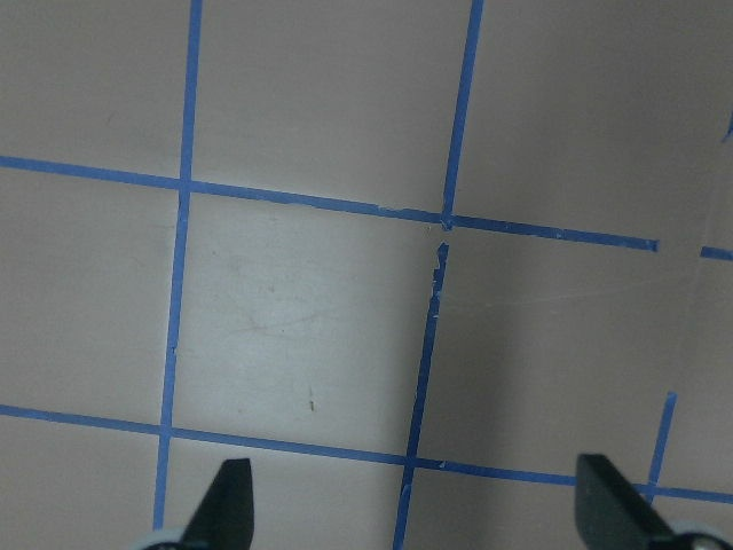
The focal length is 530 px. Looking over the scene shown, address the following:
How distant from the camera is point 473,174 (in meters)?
0.478

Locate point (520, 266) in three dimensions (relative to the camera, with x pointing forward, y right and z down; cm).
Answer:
(49.1, 13.8, -0.7)

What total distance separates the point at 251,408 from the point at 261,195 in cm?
20.5

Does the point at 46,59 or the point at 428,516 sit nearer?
the point at 46,59

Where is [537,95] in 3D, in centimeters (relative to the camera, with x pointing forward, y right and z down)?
(46.7, 14.7, -15.7)

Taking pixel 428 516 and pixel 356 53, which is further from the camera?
pixel 428 516

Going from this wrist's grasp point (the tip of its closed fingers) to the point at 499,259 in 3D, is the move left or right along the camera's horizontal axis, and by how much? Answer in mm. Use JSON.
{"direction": "right", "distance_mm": 107}

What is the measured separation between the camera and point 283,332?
19.77 inches

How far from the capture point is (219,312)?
0.499m

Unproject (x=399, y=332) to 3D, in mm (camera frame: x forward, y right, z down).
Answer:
(502, 26, 56)

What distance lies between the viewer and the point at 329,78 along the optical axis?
46.6 cm

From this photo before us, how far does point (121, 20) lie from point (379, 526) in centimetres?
53.1

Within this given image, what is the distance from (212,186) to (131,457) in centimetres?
28.1

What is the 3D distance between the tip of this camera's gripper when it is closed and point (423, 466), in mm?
387

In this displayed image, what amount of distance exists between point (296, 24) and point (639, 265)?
14.87 inches

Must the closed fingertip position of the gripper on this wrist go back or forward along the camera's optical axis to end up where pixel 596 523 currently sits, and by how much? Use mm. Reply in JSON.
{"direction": "back", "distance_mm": 29}

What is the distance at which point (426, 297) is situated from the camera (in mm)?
496

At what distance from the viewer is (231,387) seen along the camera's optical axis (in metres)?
0.511

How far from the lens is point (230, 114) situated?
47.1 centimetres

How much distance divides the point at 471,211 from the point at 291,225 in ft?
0.541

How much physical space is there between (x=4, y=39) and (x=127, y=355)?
0.989 ft

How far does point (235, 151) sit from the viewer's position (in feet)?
1.562

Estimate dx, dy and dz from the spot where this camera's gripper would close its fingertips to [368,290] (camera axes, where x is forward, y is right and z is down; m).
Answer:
(0.335, -0.015, -0.043)

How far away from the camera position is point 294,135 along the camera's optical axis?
1.554 ft

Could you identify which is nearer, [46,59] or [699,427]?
[46,59]
